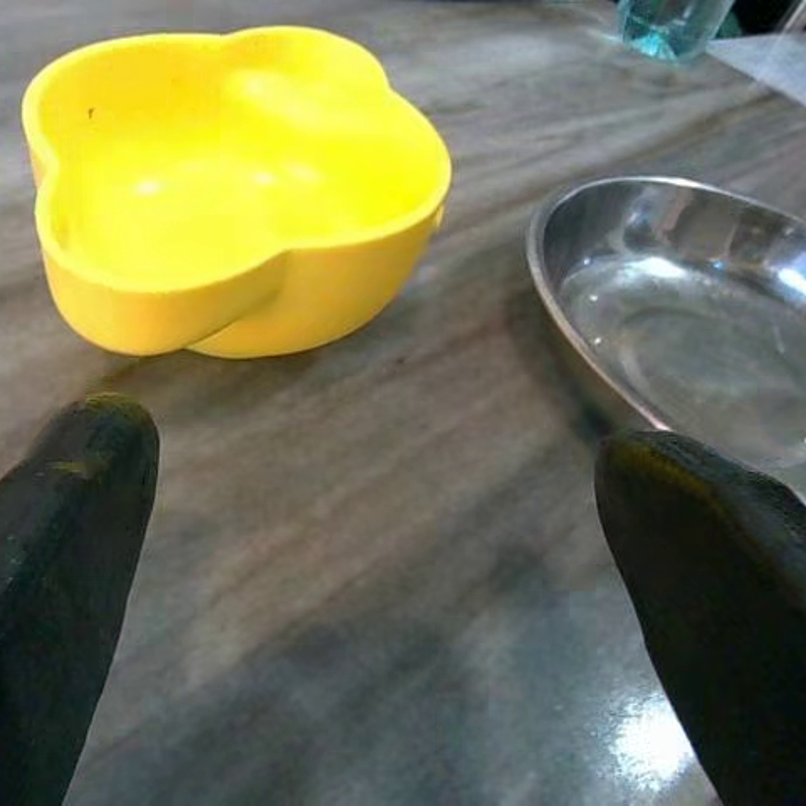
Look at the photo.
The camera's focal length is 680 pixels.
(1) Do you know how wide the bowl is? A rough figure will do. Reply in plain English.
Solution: About 0.10 meters.
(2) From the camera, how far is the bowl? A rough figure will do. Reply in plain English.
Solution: The depth is 0.22 meters.
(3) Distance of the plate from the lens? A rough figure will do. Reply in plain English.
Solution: About 0.23 meters.
